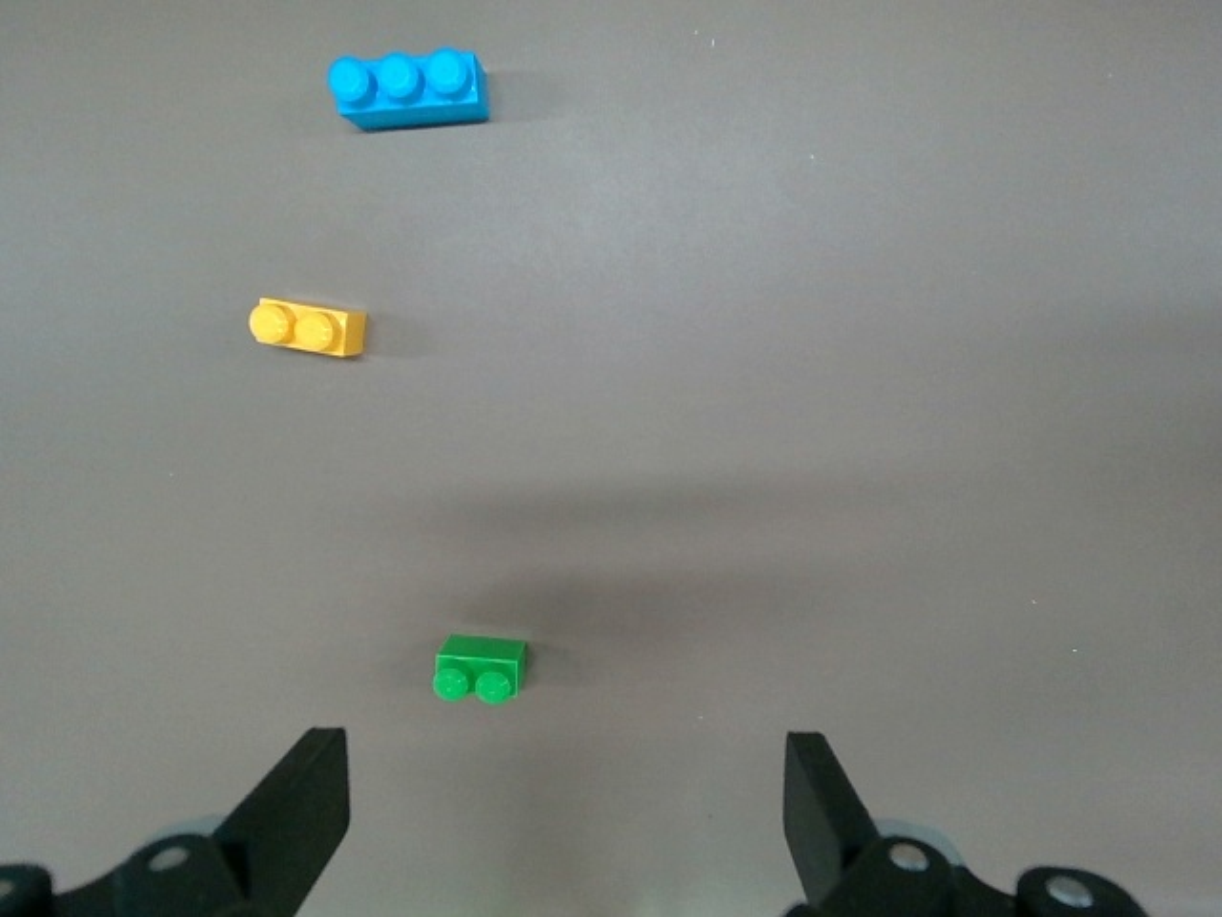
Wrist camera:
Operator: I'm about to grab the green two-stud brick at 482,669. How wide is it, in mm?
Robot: 69 mm
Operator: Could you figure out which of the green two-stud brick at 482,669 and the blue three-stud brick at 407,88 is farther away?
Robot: the green two-stud brick
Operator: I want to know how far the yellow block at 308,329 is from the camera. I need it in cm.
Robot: 50.2 cm
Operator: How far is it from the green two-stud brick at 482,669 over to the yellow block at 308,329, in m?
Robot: 0.273 m
